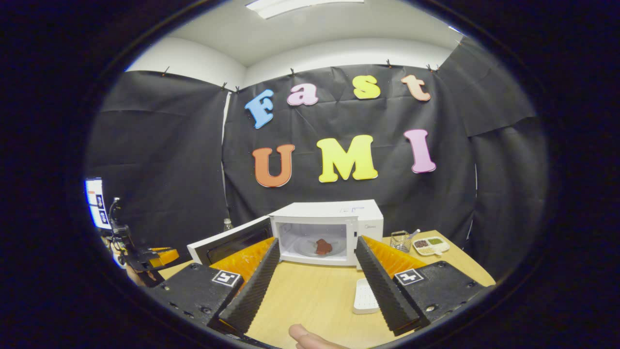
For this image, determine the depth of the surface at (302, 108).
=> 100.7 centimetres
Along the viewing direction, how far away is the surface at (357, 166)?
=> 92.4 centimetres
The surface at (315, 229) and the surface at (261, 125): which is further from the camera?
=> the surface at (261, 125)
Seen from the camera, which is farther off, the surface at (181, 162) or the surface at (274, 293)?
=> the surface at (181, 162)
Estimate the camera's range to the surface at (202, 92).
=> 92.9 centimetres
If you stretched a string from the surface at (261, 125) straight to the surface at (357, 166), how long would it be?
=> 73.9 centimetres
How far is the surface at (302, 108) located from the surface at (202, 92)?
=> 95.7 centimetres
